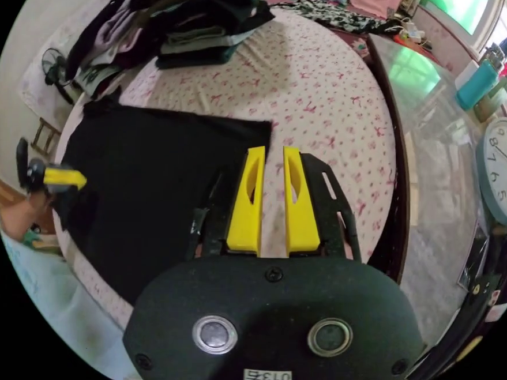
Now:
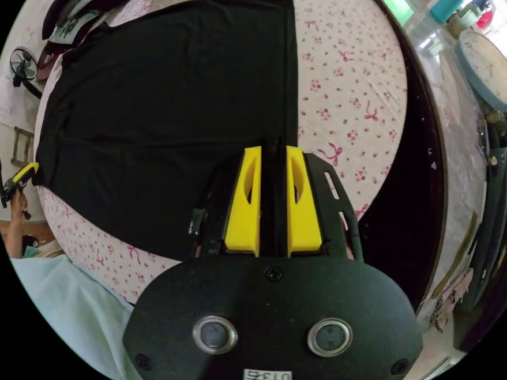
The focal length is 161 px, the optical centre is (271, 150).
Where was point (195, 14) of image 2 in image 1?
[179, 129]
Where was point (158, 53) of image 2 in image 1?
[145, 171]
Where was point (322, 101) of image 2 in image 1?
hidden
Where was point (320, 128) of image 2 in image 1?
hidden
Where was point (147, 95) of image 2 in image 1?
[135, 211]
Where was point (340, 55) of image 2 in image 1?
hidden
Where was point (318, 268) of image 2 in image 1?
on the gripper
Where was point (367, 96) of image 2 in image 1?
hidden
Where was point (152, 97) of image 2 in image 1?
[137, 215]
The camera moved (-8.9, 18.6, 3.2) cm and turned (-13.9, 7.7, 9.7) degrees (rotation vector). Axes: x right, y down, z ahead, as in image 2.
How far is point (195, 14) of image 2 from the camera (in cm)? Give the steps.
Same point in image 1: (179, 129)
Lens distortion: too large to triangulate
Depth by eye ≈ 22.4 cm
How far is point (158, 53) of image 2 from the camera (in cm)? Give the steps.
Same point in image 1: (145, 171)
Lens distortion: too large to triangulate
Depth by eye ≈ 20.3 cm
